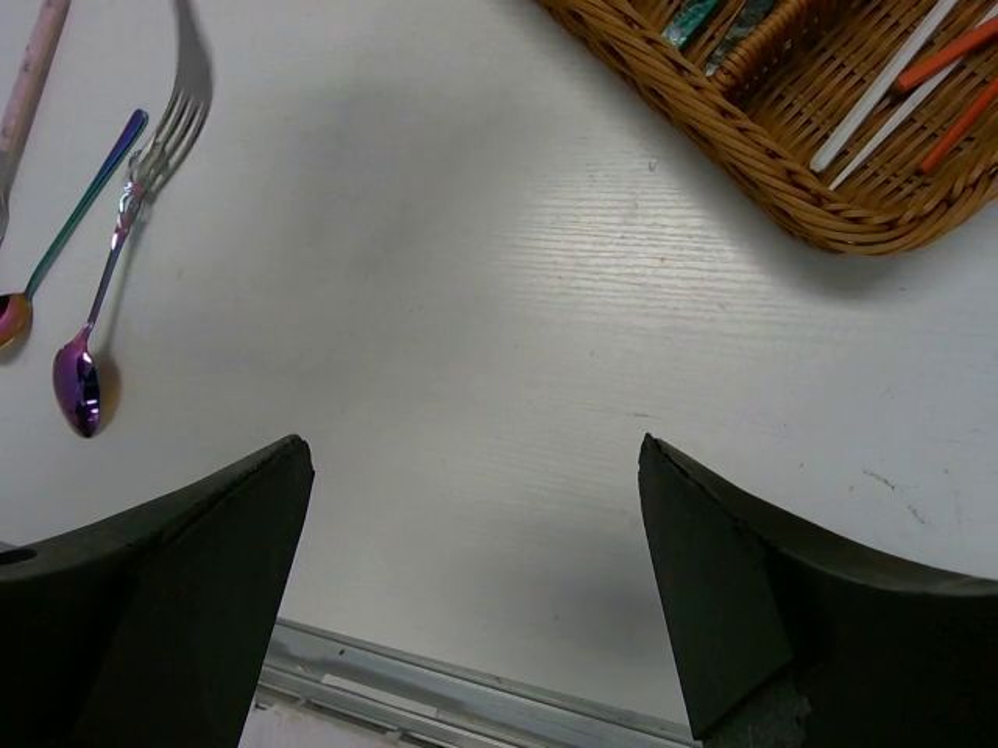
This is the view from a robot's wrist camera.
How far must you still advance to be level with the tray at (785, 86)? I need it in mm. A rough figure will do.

209 millimeters

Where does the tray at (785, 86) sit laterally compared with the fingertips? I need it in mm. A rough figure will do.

140 millimeters right

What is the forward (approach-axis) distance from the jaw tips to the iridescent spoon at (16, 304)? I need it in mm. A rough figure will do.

220 millimeters

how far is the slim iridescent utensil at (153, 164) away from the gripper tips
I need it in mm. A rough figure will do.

365 millimeters

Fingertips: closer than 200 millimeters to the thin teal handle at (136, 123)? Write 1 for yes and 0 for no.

0

